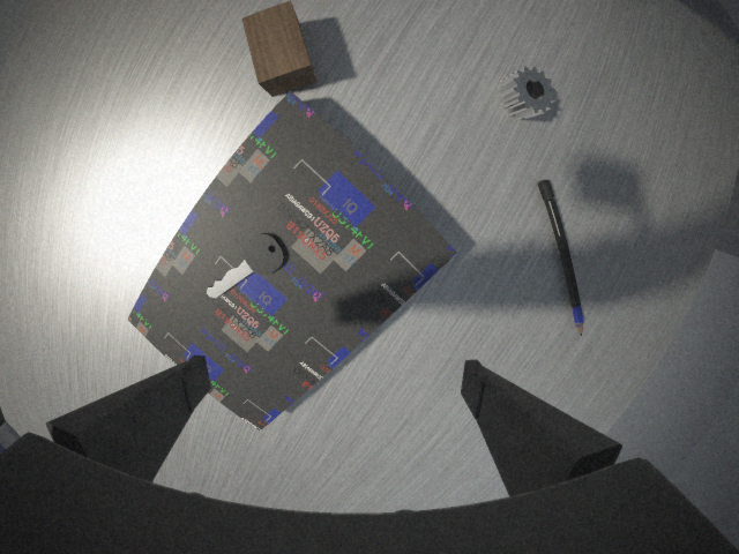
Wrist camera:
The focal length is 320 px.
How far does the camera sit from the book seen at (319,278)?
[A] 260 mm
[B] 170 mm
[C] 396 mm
B

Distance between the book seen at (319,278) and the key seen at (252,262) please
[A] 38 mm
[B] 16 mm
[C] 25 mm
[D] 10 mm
A

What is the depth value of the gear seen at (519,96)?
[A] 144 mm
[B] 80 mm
A

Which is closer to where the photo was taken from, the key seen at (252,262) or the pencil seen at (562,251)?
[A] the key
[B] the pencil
A

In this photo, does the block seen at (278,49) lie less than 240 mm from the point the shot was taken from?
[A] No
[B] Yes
B

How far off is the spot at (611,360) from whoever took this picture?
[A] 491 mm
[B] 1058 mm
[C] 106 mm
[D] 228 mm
D

